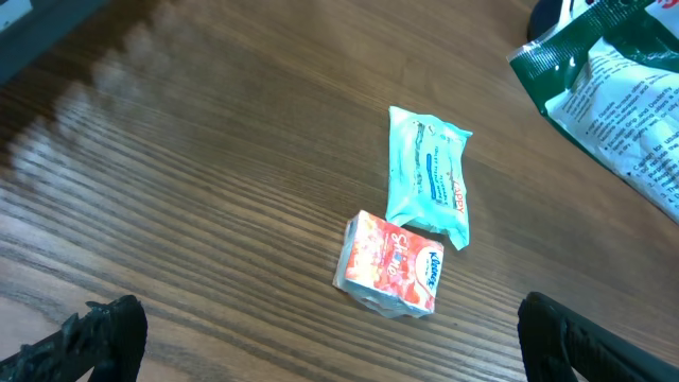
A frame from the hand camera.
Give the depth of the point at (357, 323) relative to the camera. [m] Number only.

0.244

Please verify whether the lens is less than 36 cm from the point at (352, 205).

yes

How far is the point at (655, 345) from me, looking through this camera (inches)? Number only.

13.9

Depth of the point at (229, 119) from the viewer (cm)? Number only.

27.1

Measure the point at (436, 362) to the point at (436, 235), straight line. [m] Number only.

0.102

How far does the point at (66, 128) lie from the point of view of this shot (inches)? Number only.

8.8

